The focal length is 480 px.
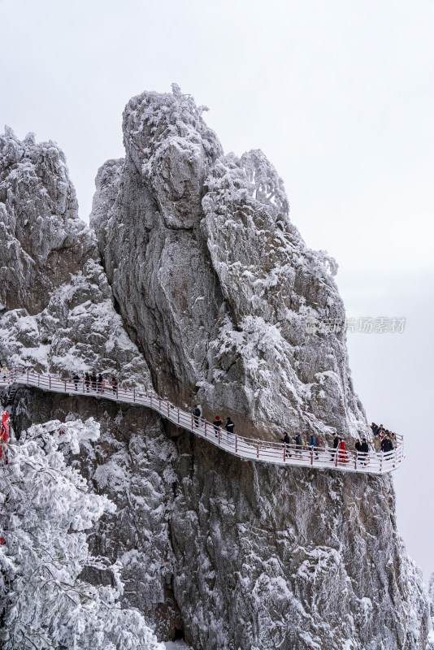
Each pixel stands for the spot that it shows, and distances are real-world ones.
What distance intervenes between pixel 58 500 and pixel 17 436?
22087 mm

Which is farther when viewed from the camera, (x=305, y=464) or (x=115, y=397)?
(x=115, y=397)

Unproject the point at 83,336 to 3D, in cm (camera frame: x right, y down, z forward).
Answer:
(-844, 74, 2998)

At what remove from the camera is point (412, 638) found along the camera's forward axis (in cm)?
2394

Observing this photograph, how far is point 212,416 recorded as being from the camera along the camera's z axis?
25094 mm

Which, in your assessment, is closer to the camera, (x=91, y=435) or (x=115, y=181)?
(x=91, y=435)

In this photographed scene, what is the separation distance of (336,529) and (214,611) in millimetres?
7559

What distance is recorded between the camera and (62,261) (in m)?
31.8

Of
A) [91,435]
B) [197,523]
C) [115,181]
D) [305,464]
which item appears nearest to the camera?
[91,435]

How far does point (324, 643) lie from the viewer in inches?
854

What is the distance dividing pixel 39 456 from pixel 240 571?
49.9 ft

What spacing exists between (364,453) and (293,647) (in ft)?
30.9

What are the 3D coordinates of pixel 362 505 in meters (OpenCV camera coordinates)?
(7.42, 9.19, 24.16)

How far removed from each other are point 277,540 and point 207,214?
1749 cm

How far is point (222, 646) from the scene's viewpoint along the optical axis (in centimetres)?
2347

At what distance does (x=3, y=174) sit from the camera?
32.9 m

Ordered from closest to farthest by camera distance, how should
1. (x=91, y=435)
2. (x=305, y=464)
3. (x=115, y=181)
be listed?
(x=91, y=435), (x=305, y=464), (x=115, y=181)

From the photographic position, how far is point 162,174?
90.7 feet

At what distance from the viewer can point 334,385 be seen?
2492 cm

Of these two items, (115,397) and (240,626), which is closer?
(240,626)

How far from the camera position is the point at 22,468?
38.3ft

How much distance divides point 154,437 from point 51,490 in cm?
1712

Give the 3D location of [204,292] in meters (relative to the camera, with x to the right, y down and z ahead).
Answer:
(-0.73, -1.91, 27.56)
